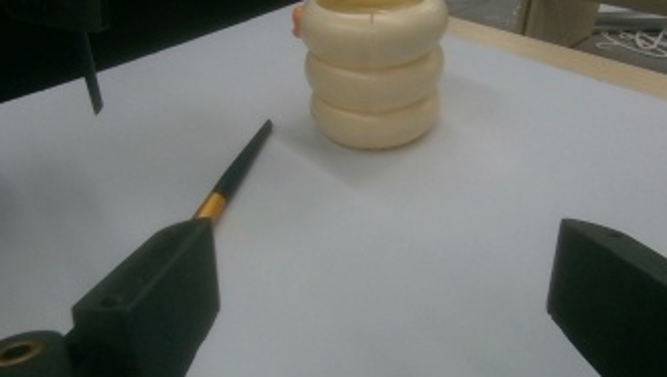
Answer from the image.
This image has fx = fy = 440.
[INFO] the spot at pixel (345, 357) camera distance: 20.7 centimeters
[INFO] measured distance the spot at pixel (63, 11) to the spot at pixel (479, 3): 228.9 centimeters
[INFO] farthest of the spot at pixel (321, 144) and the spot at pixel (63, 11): the spot at pixel (321, 144)
